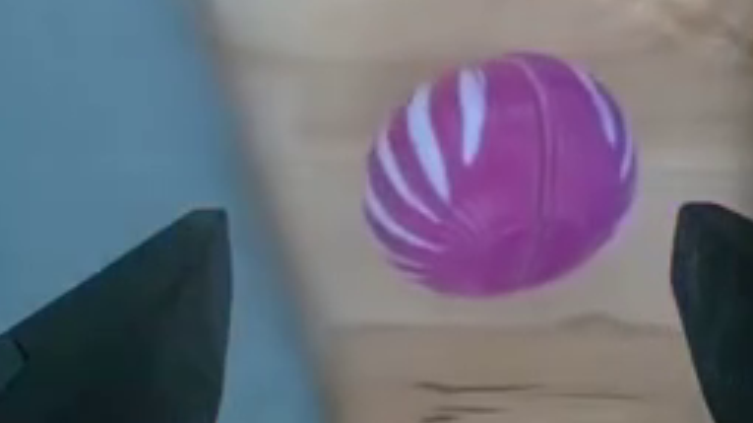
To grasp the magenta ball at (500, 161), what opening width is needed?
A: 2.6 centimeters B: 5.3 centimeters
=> B
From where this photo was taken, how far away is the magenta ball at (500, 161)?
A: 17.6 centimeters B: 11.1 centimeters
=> A
